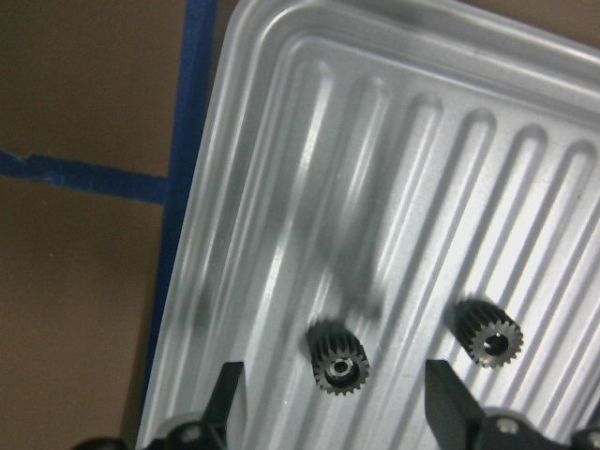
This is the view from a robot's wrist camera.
fingertips to the ribbed metal tray at (282, 142) (centimeters): 9
